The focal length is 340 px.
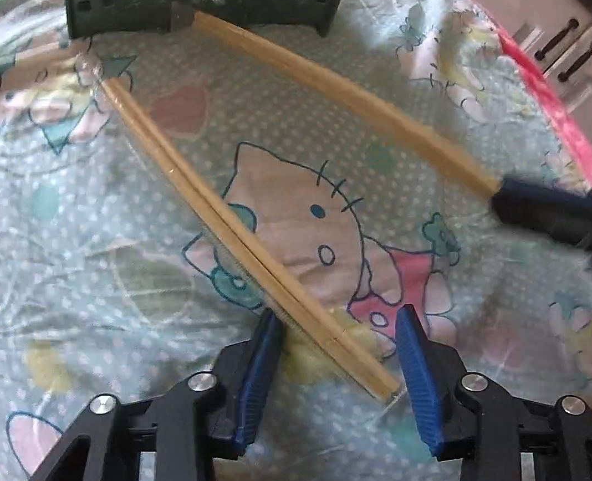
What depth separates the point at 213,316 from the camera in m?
0.11

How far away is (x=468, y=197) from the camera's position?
6.79 inches

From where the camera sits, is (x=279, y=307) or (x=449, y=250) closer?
(x=279, y=307)

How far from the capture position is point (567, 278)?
175 mm

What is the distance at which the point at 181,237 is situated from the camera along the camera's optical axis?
122mm

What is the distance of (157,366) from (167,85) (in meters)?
0.13

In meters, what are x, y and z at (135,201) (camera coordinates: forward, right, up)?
(0.122, -0.063, 0.015)

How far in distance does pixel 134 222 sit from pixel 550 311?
0.22 m

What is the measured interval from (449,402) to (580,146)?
0.39 metres

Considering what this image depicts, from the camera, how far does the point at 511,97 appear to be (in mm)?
256

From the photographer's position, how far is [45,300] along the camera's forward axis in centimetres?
9.7

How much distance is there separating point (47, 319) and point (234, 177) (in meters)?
0.09

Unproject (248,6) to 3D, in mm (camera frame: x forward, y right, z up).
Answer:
(175, -34, 145)

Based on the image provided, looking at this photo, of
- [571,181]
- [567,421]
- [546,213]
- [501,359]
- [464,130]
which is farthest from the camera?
[571,181]

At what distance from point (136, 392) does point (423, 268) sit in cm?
12.6

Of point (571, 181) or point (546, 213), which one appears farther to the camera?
point (571, 181)

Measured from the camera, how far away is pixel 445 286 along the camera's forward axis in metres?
0.14

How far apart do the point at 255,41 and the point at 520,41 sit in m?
0.62

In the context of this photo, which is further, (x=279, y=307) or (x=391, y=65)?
(x=391, y=65)

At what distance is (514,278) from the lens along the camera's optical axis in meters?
0.16

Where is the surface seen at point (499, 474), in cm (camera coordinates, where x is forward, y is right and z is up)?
(4.3, 3.5, -4.3)

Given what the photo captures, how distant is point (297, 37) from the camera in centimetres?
19.3

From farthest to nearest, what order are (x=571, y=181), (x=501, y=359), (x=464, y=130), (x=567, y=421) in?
(x=571, y=181), (x=464, y=130), (x=501, y=359), (x=567, y=421)
